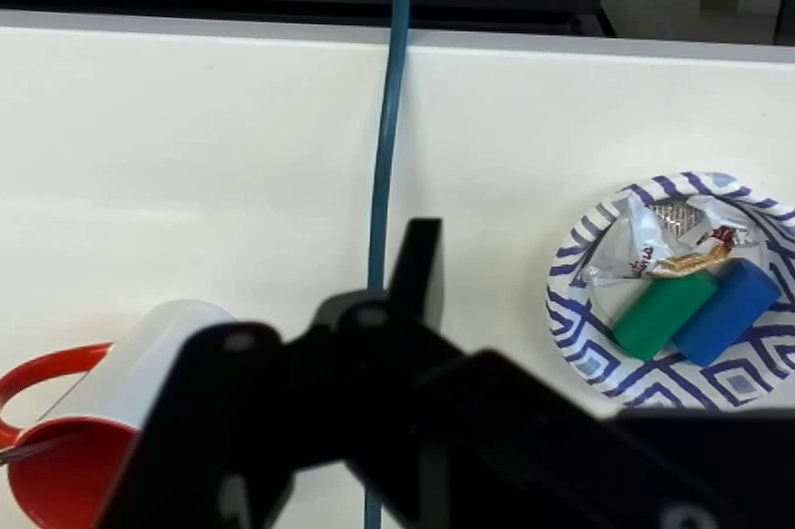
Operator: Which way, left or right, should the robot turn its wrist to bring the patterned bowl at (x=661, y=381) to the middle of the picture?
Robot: Right.
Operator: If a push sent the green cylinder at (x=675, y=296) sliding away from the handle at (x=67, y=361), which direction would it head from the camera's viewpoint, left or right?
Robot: Right.
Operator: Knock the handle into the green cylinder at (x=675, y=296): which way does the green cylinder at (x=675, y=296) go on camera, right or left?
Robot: Right.
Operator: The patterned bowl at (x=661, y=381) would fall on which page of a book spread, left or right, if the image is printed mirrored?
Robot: Left.
